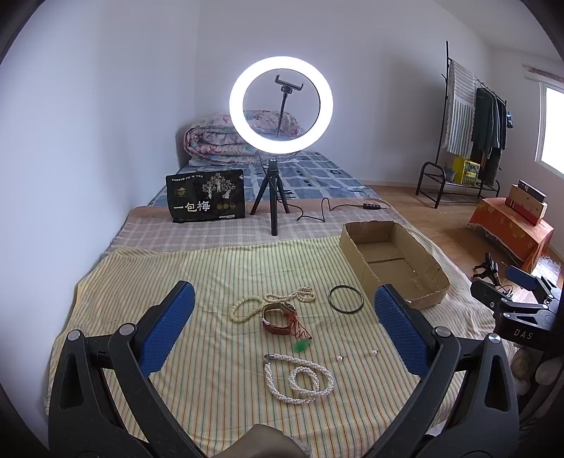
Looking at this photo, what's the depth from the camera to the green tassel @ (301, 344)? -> The green tassel @ (301, 344) sits about 302 millimeters away.
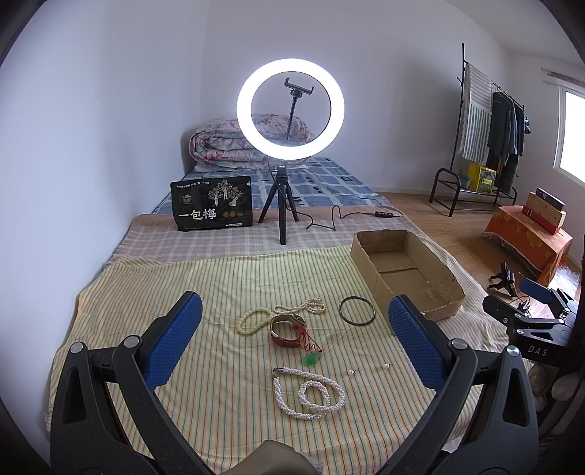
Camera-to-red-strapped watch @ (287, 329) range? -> 351 millimeters.
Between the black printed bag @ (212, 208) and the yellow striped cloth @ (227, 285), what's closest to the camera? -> The yellow striped cloth.
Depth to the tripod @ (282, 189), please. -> Depth: 584 millimeters.
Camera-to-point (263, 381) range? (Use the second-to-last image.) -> About 246 millimeters from the camera.
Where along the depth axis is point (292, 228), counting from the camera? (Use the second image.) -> Somewhere near 653 millimeters.
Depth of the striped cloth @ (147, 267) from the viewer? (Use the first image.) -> Looks like 417 millimeters.
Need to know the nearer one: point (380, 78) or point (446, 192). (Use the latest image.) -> Point (380, 78) sits closer.
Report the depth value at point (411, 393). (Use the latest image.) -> It's 235 millimeters away.
